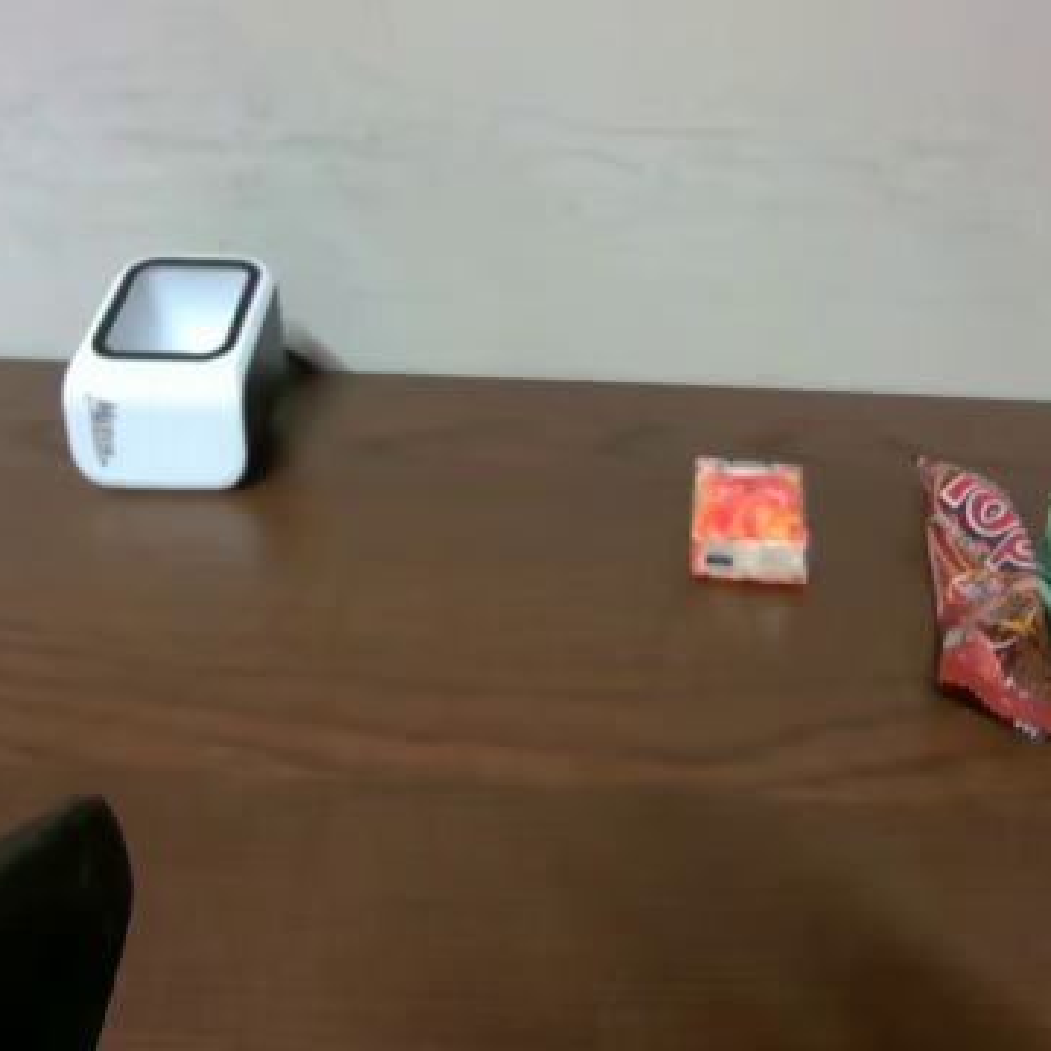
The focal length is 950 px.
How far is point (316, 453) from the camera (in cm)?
51.8
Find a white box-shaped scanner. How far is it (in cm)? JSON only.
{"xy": [179, 360], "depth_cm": 45.6}
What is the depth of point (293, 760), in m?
0.326
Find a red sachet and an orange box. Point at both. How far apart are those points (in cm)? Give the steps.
Red sachet: at (991, 614), depth ≈ 37.5 cm
Orange box: at (751, 497), depth ≈ 43.8 cm
Offset in the image plane ≈ 9.7 cm
Depth offset = 43.8 - 37.5 = 6.3 cm
Distance = √(offset in the image plane² + depth offset²) = √(9.7² + 6.3²) = 11.6 cm
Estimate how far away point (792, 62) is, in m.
0.511
